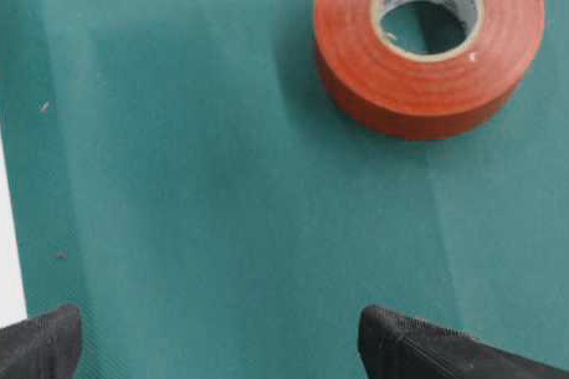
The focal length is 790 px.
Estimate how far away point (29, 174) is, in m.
0.277
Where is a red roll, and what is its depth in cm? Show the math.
Pixel: (431, 93)
Endpoints: (319, 70), (526, 70)
Size in pixels = 526 - 319 = 207 px
Real size ≈ 6.4 cm
Depth = focal length * real size / size in pixels = 790 * 6.4 / 207 = 24.4 cm
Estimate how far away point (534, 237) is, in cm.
25.4
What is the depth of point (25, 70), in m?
0.286
